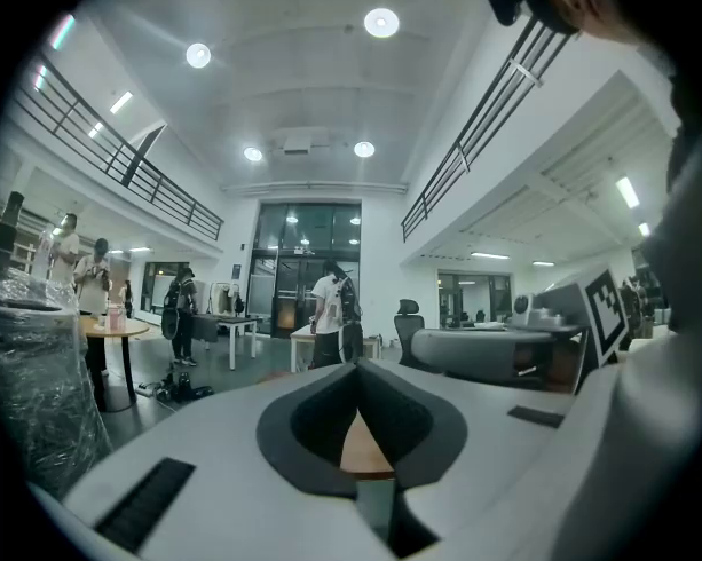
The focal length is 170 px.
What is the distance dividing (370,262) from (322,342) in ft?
11.560

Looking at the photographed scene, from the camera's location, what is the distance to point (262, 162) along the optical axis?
4.126 metres

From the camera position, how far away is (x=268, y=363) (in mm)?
2635

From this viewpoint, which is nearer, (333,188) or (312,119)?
(312,119)

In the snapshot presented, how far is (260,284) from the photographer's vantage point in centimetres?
481.0

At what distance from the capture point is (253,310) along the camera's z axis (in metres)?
4.674

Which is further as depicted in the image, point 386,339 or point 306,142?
point 386,339

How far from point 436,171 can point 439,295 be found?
3610mm

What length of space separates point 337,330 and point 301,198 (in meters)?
4.756

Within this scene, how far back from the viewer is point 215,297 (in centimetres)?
405.8

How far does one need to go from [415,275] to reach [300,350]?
3.929 metres

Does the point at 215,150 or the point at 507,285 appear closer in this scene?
the point at 215,150

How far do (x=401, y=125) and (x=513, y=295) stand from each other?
6.532 metres

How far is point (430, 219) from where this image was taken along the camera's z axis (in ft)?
10.622

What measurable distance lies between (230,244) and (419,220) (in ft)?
17.477

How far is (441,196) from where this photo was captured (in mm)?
2735

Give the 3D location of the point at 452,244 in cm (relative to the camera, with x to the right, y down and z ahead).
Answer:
(240.6, -85.2, 367.7)

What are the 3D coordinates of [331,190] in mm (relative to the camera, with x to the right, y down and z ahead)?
(-609, -2791, 4972)

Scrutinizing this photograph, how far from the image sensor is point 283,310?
4.716m

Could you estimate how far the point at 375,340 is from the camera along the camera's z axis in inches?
70.30

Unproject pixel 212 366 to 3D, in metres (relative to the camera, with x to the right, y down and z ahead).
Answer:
(-2.107, 1.320, 2.063)
